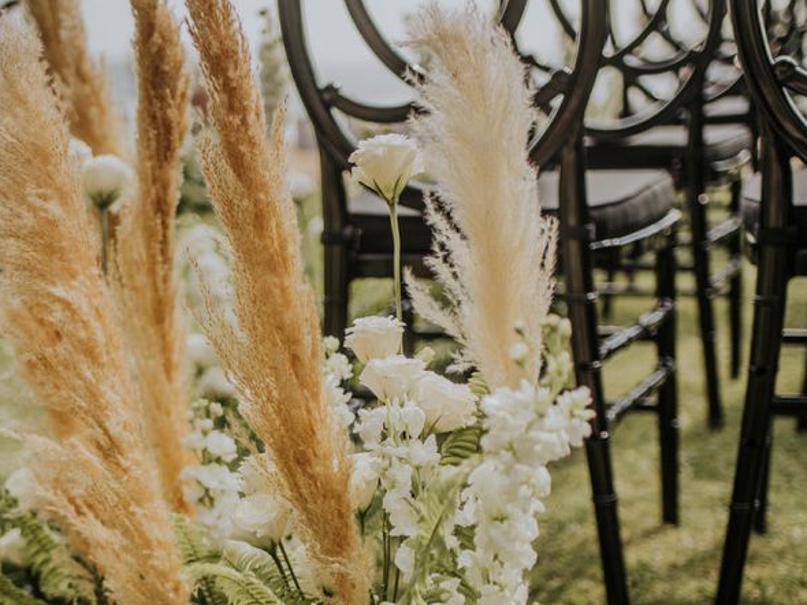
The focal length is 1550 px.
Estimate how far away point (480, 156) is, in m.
1.15
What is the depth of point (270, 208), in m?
1.17
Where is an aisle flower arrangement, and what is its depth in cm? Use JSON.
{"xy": [287, 407], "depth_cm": 117.2}
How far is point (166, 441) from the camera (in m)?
1.46
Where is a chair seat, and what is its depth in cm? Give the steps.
Pixel: (606, 208)
Opposite edges: (357, 230), (675, 192)
Apparent size = sqrt((675 - 357)^2 + (230 - 192)^2) = 320 px
Real size: about 39.1 cm
Depth = focal length * real size / apparent size = 1550 * 39.1 / 320 = 189.4 cm
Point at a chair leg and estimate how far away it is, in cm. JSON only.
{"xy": [752, 435], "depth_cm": 168.4}
